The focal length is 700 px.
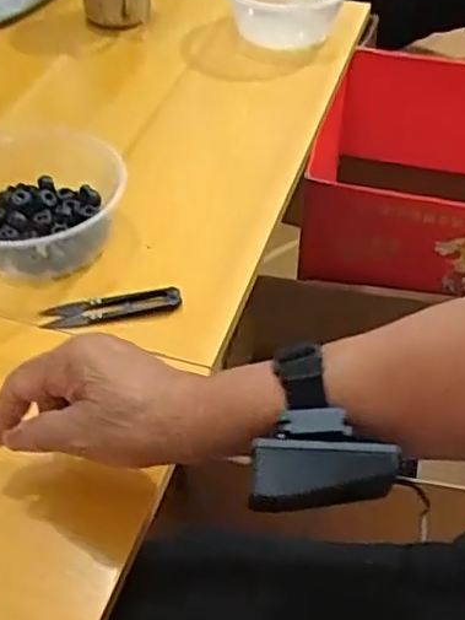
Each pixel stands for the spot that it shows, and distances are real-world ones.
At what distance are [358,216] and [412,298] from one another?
142 millimetres

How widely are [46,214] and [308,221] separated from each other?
0.423 m

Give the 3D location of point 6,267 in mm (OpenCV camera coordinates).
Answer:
(-174, -32, 552)

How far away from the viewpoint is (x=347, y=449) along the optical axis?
12.77 inches

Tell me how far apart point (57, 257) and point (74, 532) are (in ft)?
0.725

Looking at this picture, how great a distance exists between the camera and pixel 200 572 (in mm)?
415

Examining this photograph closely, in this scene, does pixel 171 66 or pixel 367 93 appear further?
pixel 367 93

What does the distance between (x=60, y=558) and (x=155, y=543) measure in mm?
55

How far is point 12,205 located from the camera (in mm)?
581

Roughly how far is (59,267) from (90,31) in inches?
15.32

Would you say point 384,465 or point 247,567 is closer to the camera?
point 384,465

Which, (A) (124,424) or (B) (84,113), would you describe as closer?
(A) (124,424)

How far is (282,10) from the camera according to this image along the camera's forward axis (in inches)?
29.80

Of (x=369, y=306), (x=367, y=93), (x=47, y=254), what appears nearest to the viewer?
(x=47, y=254)

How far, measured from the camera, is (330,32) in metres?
0.791

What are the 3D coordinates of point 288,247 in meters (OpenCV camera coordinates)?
(0.108, -0.117, 1.344)

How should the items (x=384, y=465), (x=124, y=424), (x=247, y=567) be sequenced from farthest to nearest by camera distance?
(x=247, y=567)
(x=124, y=424)
(x=384, y=465)

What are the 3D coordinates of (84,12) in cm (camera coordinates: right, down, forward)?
(-16.7, -33.3, 82.5)

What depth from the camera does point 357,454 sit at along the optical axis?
1.061 ft

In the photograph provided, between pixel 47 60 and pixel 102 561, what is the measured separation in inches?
23.18

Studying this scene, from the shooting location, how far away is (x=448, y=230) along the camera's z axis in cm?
87.1

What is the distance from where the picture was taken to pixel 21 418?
41.2 centimetres

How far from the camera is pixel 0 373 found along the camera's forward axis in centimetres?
49.1
